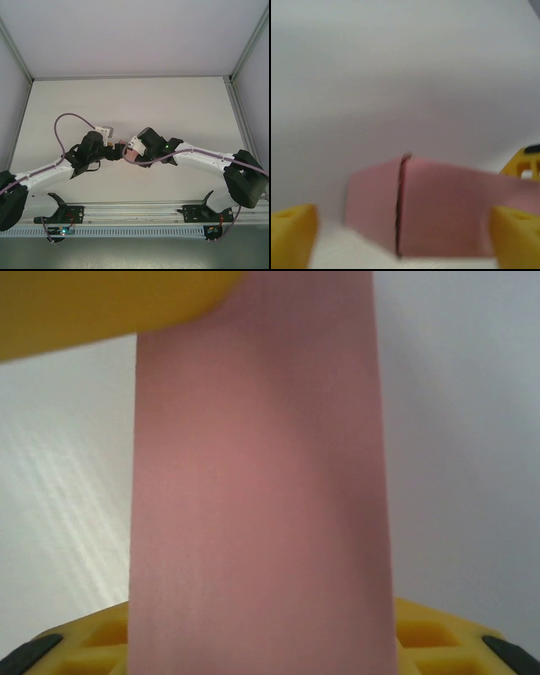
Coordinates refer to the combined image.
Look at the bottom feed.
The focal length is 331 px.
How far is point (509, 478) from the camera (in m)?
0.16
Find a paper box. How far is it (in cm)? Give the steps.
Location: (257, 481)
Edges: (133, 473), (384, 473)
Span in the image = 384 - 133 = 251 px
Physical span ≈ 4.2 cm
Distance from the camera = focal length × physical span / span in the image = 331 × 4.2 / 251 = 5.5 cm
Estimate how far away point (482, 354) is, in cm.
16.7
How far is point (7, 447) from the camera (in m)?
0.14
